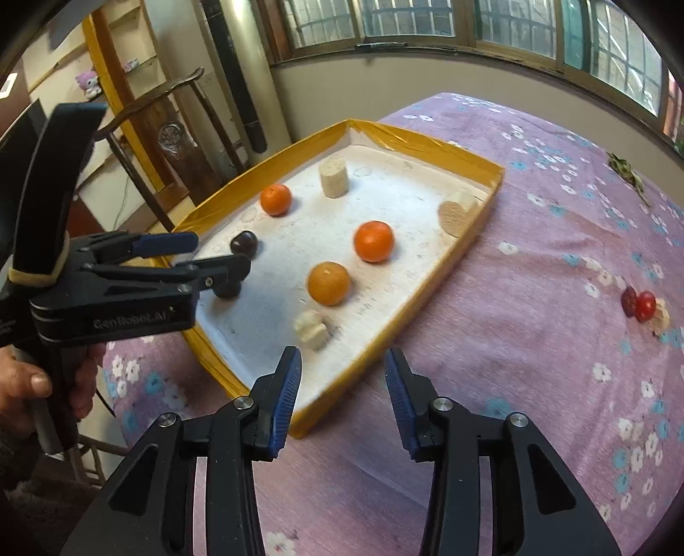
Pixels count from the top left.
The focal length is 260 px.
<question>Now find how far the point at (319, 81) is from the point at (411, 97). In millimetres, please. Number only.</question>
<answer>641</answer>
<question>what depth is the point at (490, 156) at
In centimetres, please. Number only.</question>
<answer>30.6</answer>
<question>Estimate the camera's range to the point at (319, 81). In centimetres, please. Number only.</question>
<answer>132.5</answer>
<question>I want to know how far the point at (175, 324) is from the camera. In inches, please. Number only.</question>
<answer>4.1</answer>
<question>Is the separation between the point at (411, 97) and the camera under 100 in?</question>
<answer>Yes</answer>
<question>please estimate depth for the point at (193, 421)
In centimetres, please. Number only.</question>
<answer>7.1</answer>
